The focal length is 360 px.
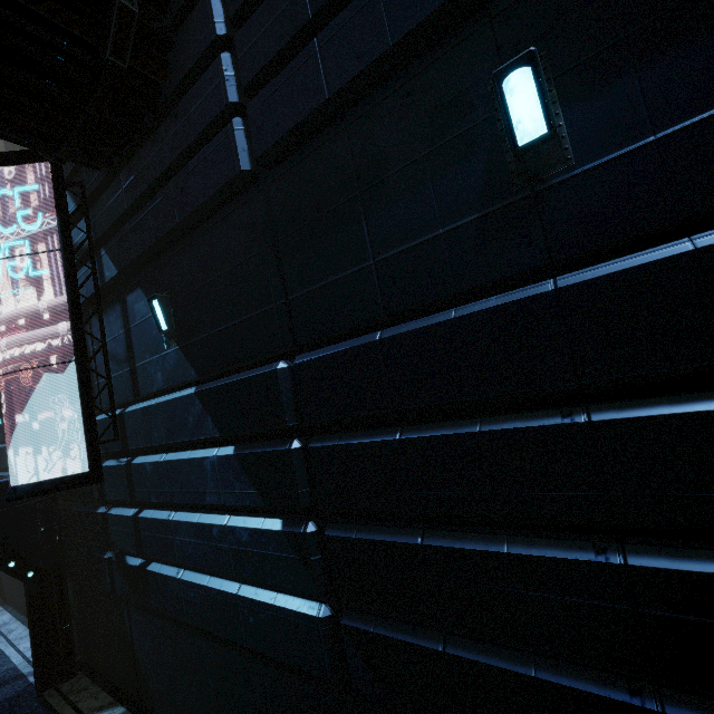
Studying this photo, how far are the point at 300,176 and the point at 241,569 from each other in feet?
16.5

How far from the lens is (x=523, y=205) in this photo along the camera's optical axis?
2814 millimetres

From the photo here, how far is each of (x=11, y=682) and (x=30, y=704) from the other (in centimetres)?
163

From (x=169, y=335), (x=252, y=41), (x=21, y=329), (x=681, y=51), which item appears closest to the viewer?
(x=681, y=51)

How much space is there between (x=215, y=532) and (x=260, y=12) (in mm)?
6590

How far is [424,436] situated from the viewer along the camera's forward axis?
10.3 ft

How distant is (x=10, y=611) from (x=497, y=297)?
64.0ft

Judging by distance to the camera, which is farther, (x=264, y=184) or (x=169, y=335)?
(x=169, y=335)

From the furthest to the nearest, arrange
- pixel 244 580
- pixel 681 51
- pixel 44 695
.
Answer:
pixel 44 695 > pixel 244 580 > pixel 681 51

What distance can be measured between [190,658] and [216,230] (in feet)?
23.0

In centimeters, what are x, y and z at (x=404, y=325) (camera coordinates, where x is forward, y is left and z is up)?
(330, -44, 29)

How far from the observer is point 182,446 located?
19.3ft

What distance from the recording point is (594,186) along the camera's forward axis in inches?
100

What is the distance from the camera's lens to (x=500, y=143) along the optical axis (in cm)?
289

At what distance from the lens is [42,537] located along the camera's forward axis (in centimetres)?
860

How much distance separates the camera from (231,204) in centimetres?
490

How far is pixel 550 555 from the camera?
2.62m

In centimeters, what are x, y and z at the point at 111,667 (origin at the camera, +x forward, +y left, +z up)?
(801, 552, -697)

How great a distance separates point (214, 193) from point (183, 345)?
7.85ft

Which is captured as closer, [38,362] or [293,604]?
[293,604]

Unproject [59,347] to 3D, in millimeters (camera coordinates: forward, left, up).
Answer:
(9086, 7567, 241)

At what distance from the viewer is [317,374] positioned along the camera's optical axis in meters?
3.84

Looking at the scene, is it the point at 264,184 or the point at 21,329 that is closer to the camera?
the point at 264,184
